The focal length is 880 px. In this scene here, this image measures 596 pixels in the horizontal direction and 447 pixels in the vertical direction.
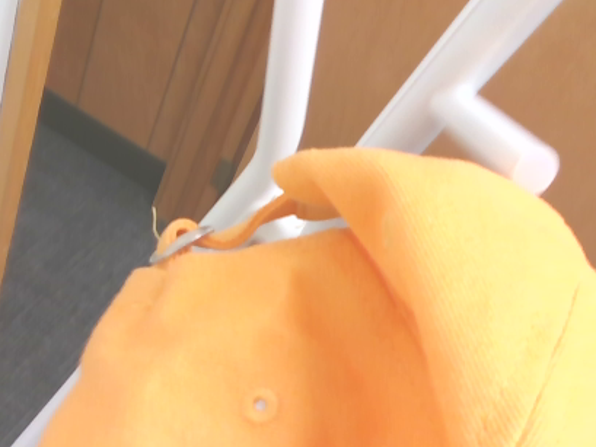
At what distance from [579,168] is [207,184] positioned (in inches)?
32.30

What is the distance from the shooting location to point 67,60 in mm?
2131

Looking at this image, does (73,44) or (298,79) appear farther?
(73,44)

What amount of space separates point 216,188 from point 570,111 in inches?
31.47

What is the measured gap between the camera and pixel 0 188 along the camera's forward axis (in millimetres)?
865

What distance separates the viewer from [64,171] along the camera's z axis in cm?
215.6

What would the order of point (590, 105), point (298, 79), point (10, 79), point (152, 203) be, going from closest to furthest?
point (298, 79)
point (10, 79)
point (590, 105)
point (152, 203)

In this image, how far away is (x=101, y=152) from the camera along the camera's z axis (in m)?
2.219

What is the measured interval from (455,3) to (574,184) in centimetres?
44.1

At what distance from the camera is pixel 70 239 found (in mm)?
2011

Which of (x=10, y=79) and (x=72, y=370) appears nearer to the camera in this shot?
(x=10, y=79)

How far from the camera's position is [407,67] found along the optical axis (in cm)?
176.3

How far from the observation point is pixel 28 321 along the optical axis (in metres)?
1.817

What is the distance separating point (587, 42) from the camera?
1.666m

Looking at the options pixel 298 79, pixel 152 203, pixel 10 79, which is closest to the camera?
pixel 298 79

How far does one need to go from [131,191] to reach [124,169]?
6.1 cm

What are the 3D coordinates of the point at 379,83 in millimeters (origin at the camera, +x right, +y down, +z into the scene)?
(164, -283, 1802)

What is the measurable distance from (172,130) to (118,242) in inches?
11.65

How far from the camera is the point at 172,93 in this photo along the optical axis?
80.40 inches

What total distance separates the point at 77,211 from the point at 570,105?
1.115 m

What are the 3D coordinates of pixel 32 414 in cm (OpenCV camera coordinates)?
(-51.0, 36.7, 167.8)

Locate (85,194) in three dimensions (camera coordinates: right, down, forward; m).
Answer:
(-0.517, -0.071, 2.129)
